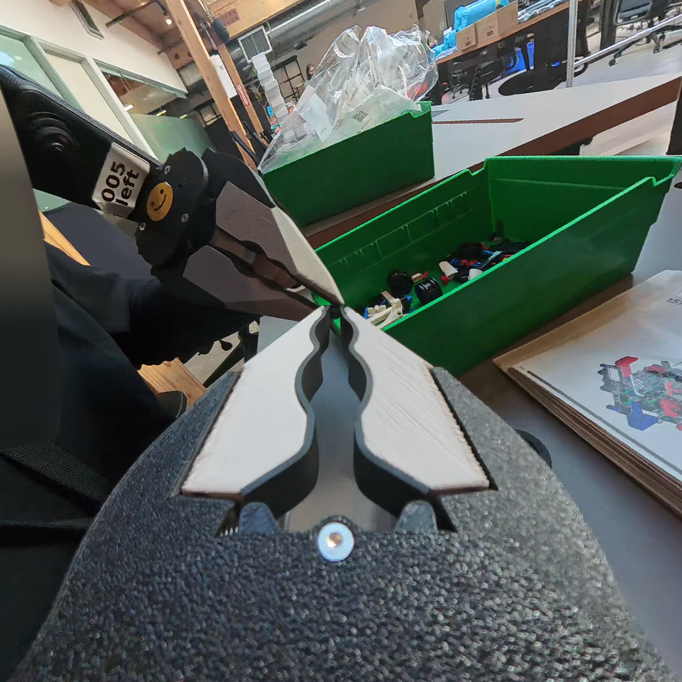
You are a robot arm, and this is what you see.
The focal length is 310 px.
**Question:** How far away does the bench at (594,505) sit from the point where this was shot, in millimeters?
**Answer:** 189 millimeters

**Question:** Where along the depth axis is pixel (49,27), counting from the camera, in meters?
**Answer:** 3.221 meters

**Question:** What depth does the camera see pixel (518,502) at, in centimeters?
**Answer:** 6.2 centimeters

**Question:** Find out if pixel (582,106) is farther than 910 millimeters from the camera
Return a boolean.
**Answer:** false

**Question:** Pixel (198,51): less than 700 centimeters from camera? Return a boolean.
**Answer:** true

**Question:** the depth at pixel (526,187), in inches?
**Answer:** 15.0 inches

